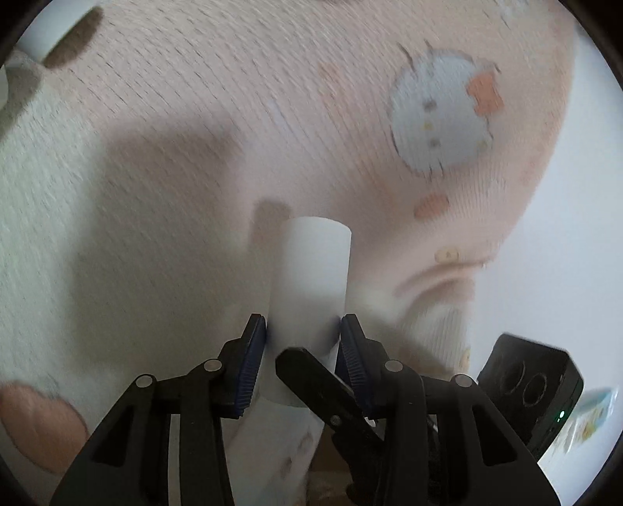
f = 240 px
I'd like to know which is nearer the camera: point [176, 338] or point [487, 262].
It looks like point [176, 338] is nearer.
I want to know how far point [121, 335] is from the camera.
8.2 centimetres from the camera.
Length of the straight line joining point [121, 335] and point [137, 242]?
It comes to 4.6 centimetres.
